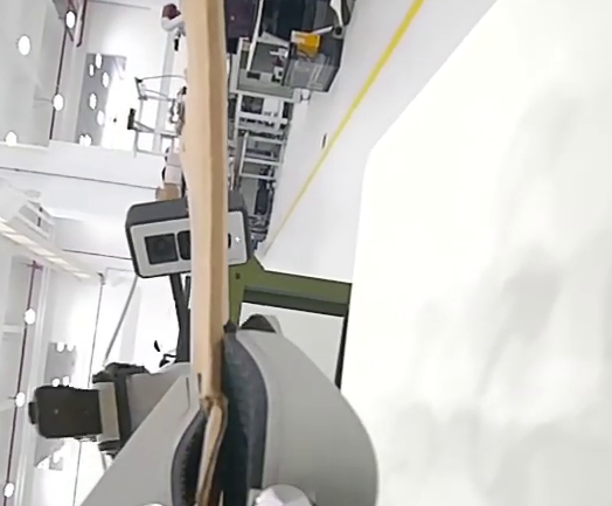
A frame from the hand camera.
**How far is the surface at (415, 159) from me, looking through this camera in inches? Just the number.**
21.3

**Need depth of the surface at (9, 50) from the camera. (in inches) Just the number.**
235.3

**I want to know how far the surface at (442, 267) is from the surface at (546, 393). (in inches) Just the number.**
6.6

